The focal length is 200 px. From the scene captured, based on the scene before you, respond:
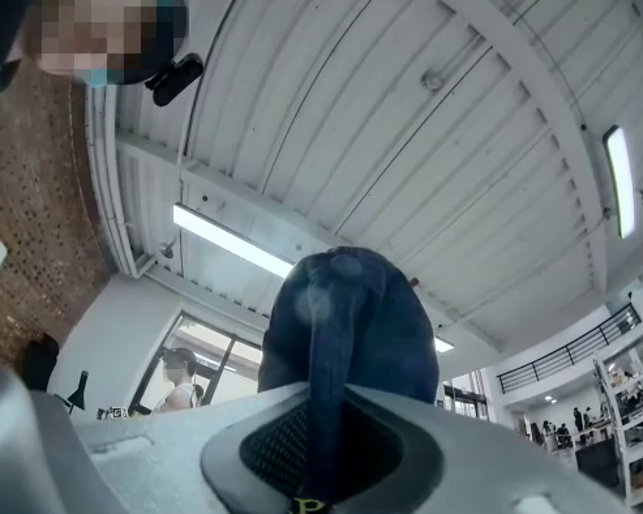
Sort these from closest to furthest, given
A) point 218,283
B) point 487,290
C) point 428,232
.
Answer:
point 428,232, point 487,290, point 218,283

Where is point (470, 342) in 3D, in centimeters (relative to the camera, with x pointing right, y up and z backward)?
(224.1, -122.4, -231.5)

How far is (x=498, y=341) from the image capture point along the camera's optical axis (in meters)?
2.349

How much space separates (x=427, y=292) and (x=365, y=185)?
137.3cm

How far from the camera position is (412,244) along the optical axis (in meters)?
1.679

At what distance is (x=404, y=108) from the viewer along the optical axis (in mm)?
1078

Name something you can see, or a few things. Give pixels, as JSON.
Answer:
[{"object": "cap", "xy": [347, 321]}]

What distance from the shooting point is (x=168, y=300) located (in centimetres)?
247.7

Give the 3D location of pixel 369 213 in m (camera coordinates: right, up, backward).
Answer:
(0.390, 0.363, -1.582)

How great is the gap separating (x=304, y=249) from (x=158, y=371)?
8.402 ft

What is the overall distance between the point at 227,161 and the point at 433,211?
171.0 centimetres

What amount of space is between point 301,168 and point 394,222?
33.56 inches

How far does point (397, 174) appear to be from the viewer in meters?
1.347

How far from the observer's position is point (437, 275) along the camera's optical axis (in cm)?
183.2

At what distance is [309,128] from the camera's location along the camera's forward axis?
1.272 m

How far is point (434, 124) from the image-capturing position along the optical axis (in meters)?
1.084

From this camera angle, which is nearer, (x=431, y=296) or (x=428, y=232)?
(x=428, y=232)

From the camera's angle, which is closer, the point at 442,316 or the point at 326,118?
the point at 326,118
